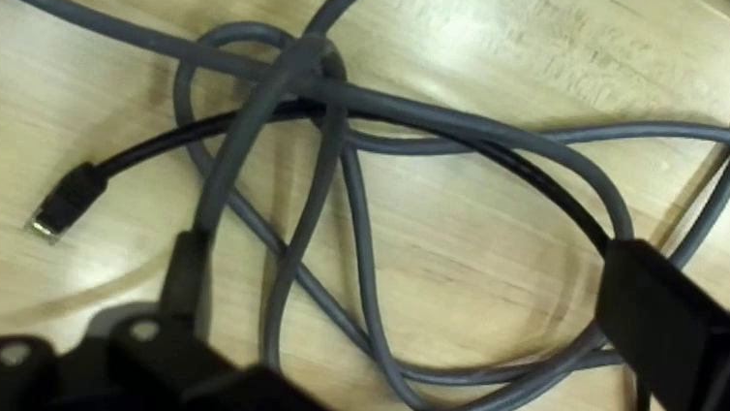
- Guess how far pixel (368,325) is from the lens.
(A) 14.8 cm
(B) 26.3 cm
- (B)
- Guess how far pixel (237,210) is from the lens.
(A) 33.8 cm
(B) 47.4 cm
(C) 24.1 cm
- (C)
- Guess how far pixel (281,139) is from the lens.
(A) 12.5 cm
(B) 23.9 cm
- (B)
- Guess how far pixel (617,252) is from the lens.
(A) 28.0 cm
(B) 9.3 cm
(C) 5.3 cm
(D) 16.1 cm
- (D)
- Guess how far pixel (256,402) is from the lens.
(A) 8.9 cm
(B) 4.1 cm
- (A)
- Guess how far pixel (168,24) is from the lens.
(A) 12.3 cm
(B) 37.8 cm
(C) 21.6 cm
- (C)
